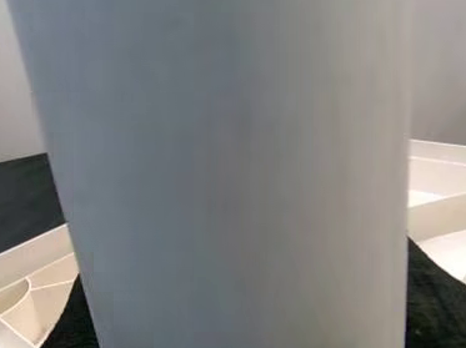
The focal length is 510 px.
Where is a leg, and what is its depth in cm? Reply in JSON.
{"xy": [219, 183], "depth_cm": 5.7}
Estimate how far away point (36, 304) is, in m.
0.297
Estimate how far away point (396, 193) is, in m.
0.064
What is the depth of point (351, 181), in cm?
6.0
